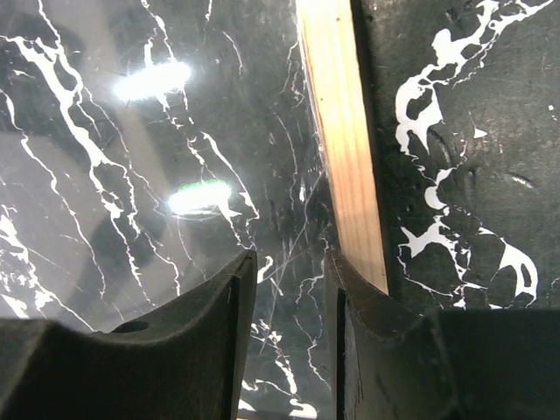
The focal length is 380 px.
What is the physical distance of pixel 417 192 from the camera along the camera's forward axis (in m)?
0.142

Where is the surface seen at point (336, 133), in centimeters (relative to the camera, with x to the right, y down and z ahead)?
(2.0, -2.7, 13.1)

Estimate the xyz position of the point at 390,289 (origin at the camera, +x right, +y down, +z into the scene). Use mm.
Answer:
(49, 35, 165)

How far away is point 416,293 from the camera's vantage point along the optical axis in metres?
0.162

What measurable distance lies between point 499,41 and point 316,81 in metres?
0.058

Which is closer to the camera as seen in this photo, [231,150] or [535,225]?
[535,225]

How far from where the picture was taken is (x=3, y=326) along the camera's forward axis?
0.034m

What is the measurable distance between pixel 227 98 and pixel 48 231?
0.146 metres

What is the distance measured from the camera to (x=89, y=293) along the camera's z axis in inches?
9.45

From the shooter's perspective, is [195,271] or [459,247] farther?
[195,271]

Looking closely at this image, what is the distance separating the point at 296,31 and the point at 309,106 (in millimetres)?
26

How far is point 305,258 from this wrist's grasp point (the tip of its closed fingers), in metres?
0.026

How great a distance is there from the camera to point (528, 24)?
10.8 cm

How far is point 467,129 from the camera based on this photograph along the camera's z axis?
0.127m

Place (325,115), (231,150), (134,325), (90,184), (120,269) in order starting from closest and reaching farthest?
(134,325)
(325,115)
(231,150)
(90,184)
(120,269)

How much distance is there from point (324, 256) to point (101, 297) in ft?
0.489

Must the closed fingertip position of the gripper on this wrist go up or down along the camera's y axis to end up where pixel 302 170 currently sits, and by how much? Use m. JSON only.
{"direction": "up", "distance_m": 0.035}

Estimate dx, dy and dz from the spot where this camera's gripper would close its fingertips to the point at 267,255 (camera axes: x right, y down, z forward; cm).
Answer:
(-0.9, 0.3, 3.2)

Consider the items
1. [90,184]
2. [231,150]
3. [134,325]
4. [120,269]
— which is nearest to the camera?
[134,325]

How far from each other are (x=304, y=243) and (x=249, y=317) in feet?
0.149

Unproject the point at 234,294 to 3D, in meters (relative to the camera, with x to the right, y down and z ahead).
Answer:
(-0.013, 0.024, 0.110)

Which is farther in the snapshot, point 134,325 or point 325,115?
point 325,115

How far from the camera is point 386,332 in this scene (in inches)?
2.63

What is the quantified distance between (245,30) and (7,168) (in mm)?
160

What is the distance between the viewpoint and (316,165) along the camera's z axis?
0.152m

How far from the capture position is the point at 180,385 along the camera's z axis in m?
0.064

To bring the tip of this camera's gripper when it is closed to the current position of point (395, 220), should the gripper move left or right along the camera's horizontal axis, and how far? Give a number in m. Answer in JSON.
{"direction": "right", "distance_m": 0.043}
